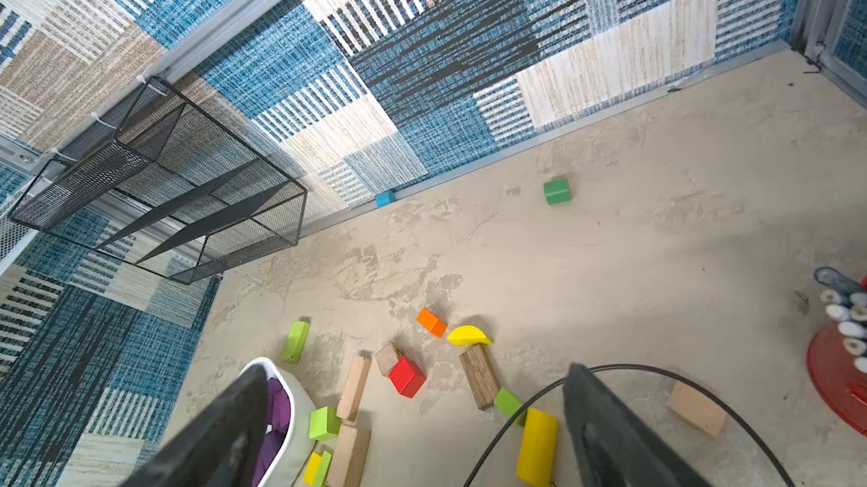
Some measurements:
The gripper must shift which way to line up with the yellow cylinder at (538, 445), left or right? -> right
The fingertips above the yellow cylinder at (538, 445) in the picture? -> yes
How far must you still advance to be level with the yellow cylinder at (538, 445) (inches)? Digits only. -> 5.1
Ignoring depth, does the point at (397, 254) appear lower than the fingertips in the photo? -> no
